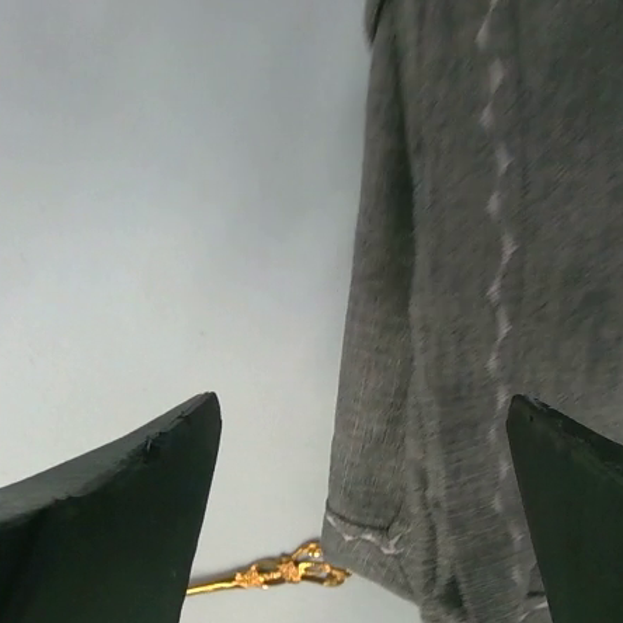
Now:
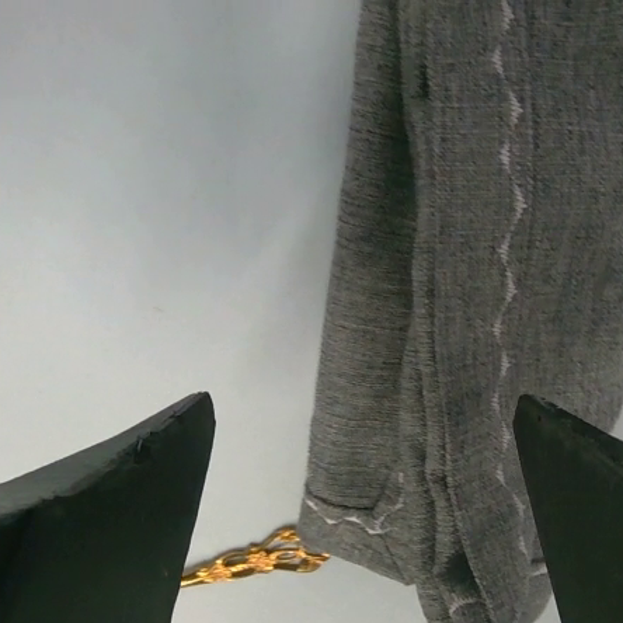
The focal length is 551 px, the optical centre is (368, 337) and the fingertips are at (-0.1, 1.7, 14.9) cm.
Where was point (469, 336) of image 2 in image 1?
[463, 370]
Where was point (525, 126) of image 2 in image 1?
[513, 177]
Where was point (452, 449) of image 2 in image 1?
[446, 475]
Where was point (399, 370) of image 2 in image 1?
[405, 398]
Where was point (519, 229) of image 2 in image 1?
[509, 270]
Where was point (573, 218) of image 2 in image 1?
[562, 260]
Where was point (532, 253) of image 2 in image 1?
[523, 293]
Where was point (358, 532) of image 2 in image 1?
[373, 550]
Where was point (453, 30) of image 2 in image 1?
[445, 92]
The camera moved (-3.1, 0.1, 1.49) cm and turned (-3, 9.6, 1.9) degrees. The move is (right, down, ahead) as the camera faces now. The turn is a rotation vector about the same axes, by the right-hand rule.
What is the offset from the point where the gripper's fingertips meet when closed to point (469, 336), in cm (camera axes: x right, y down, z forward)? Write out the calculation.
Same point in image 1: (463, 370)
Lens distortion: small
With the camera's turn undone = (463, 370) rotated by (3, -9.6, -1.9) degrees = (370, 339)
Shift in x = 370 - 469 = -99 px
Pixels from centre = 370 - 368 = 2 px
Depth = (focal length * move right - pixels from centre * move ahead) / shift = (551 * (-3.1) - 2 * 1.49) / (-99) = (-1708.1 - 2.98) / (-99) = -1711.08 / (-99) = 17.3 cm
Right of the camera = (x - centre x) * depth / focal length = (469 - 368) * 17.3 / 551 = 3.2 cm
Down from the camera = (y - centre y) * depth / focal length = (336 - 337) * 17.3 / 551 = 0.0 cm
From the fingertips = (right, down, depth) - fingertips = (3.2, 0.0, 17.3) - (-0.1, 1.7, 14.9) = (3.3, -1.7, 2.4) cm
Would closing now pinch that exact spot? no
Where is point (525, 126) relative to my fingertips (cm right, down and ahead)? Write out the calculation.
Same point in image 1: (513, 177)
Lens distortion: small
With the camera's turn undone = (513, 177) rotated by (3, -9.6, -1.9) degrees = (413, 147)
Shift in x = 413 - 525 = -112 px
Pixels from centre = 413 - 368 = 45 px
Depth = (focal length * move right - pixels from centre * move ahead) / shift = (551 * (-3.1) - 45 * 1.49) / (-112) = (-1708.1 - 67.05) / (-112) = -1775.15 / (-112) = 15.8 cm
Right of the camera = (x - centre x) * depth / focal length = (525 - 368) * 15.8 / 551 = 4.5 cm
Down from the camera = (y - centre y) * depth / focal length = (126 - 337) * 15.8 / 551 = -6.1 cm
From the fingertips = (right, down, depth) - fingertips = (4.5, -6.1, 15.8) - (-0.1, 1.7, 14.9) = (4.6, -7.8, 0.9) cm
Would closing now pinch that exact spot? no
